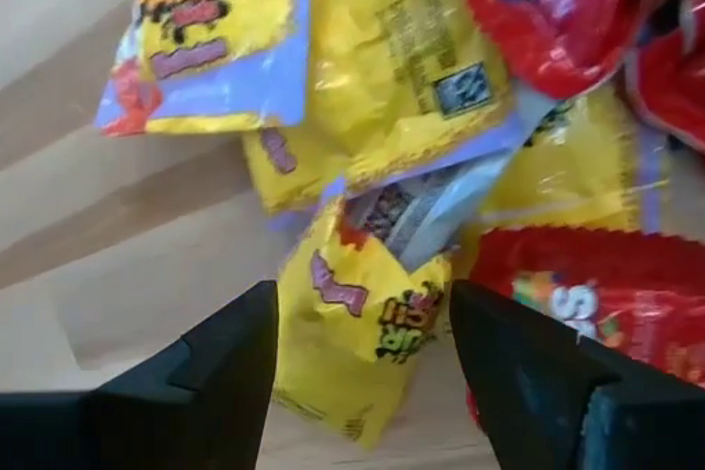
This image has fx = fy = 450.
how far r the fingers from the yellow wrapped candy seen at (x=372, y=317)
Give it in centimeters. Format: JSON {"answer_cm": 0.5}
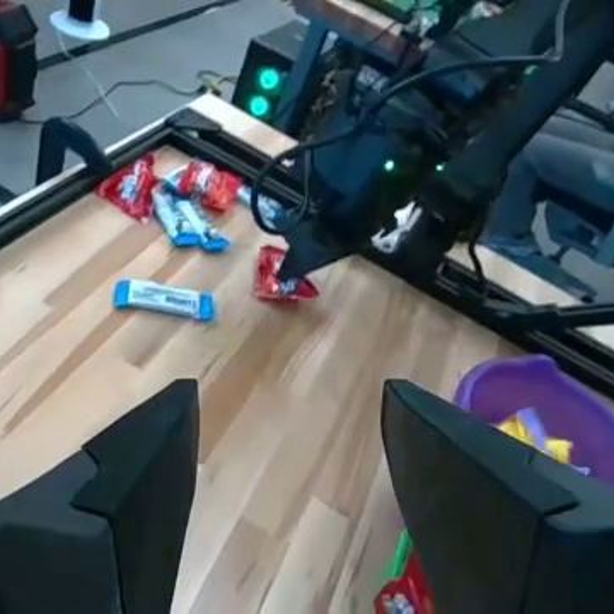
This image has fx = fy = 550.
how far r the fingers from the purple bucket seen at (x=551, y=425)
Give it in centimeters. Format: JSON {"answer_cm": 42.6}
